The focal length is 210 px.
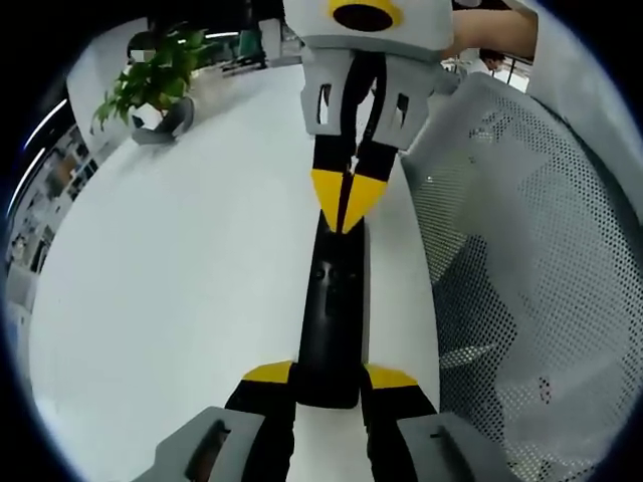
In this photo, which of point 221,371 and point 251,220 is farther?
point 251,220

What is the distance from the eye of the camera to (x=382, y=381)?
0.082 meters

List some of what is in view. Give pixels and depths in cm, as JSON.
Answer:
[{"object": "desk", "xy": [181, 281], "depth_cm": 15.7}]

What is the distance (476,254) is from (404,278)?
0.316 feet

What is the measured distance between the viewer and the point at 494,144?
0.147 metres

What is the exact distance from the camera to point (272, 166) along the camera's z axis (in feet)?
0.772

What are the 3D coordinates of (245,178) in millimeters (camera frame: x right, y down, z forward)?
(-103, -95, 226)

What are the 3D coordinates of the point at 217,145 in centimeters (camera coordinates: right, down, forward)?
(-19.4, -19.0, 28.4)

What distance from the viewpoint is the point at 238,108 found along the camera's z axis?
0.387m

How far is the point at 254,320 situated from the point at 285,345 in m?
0.030

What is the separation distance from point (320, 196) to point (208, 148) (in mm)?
292

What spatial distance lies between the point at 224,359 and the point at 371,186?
6.08 inches

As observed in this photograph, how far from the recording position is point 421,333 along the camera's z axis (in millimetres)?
134

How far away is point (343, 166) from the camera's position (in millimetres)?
122

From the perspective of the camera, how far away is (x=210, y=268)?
16.4 cm

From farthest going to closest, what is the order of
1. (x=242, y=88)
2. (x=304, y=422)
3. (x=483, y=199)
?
(x=242, y=88), (x=483, y=199), (x=304, y=422)

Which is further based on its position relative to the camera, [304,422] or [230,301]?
[230,301]

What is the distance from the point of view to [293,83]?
0.500 metres
